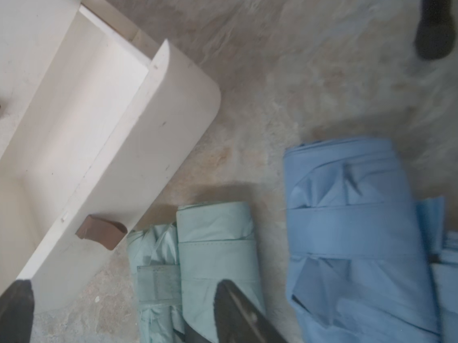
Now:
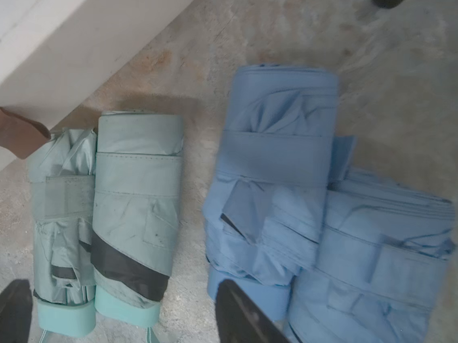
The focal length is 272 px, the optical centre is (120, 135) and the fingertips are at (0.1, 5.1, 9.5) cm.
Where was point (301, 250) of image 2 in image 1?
[412, 342]
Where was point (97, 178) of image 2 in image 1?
[181, 266]
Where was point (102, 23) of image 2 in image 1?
[143, 150]
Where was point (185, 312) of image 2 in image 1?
out of view
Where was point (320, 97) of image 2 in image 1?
[370, 163]
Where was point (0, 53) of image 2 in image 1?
[84, 183]
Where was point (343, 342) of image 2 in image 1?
out of view
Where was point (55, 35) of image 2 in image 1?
[111, 165]
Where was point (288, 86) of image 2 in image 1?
[331, 159]
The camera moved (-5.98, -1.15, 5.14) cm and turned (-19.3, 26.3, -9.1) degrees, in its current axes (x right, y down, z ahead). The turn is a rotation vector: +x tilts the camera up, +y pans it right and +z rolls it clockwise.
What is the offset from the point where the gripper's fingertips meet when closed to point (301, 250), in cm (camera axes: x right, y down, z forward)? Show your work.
Same point in image 1: (412, 342)
Lens distortion: small
Without the rotation = (412, 342) rotated by (19.3, -26.3, 9.1) degrees = (185, 212)
Disparity in x = 185 - 301 = -116 px
Pixels from centre = 185 - 120 = 65 px
Depth = (focal length · move right - pixels from centre · move ahead) / disparity = (272 · (-5.98) - 65 · 5.14) / (-116) = (-1626.56 - 334.1) / (-116) = -1960.66 / (-116) = 16.9 cm
Right of the camera ≈ 11.3 cm
Down from the camera ≈ 6.7 cm
Offset = (right, down, depth) - fingertips = (11.3, 6.7, 16.9) - (0.1, 5.1, 9.5) = (11.2, 1.6, 7.4) cm
Between the fingers? no
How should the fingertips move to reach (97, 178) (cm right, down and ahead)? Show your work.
Same point in image 1: (181, 266)
Lens distortion: small
Without the rotation = (181, 266) rotated by (19.3, -26.3, 9.1) degrees = (40, 163)
Disparity in x = 40 - 97 = -57 px
Pixels from centre = 40 - 120 = -80 px
Depth = (focal length · move right - pixels from centre · move ahead) / disparity = (272 · (-5.98) - (-80) · 5.14) / (-57) = (-1626.56 - (-411.2)) / (-57) = -1215.36 / (-57) = 21.3 cm
Right of the camera ≈ -1.9 cm
Down from the camera ≈ 3.2 cm
Offset = (right, down, depth) - fingertips = (-1.9, 3.2, 21.3) - (0.1, 5.1, 9.5) = (-2.0, -1.9, 11.8) cm
Between the fingers? no
